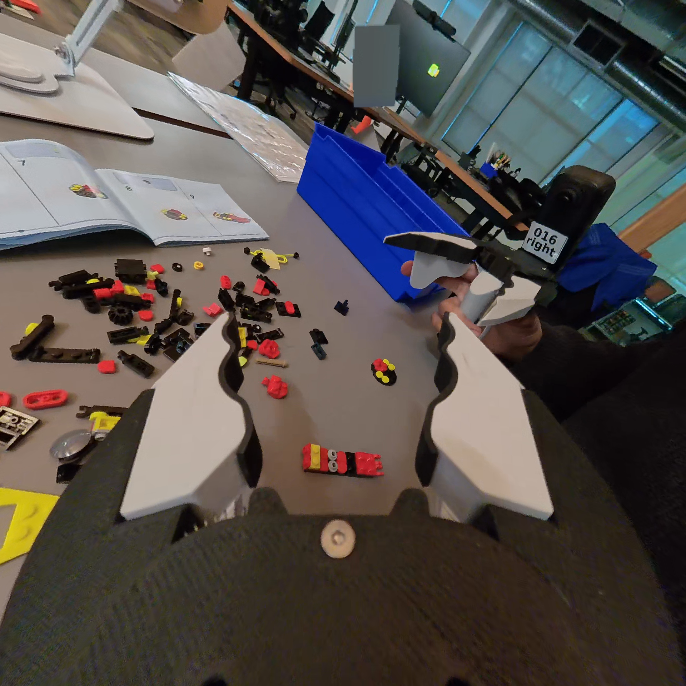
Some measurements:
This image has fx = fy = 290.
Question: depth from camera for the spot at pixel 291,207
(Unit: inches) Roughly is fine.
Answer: 18 in

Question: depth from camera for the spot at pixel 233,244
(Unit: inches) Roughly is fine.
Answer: 12 in

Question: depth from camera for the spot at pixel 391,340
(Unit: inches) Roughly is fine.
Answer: 14 in

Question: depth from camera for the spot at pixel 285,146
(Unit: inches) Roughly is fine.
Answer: 24 in

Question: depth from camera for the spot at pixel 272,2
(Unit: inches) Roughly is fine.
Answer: 72 in

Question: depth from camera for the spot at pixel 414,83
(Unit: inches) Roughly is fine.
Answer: 190 in

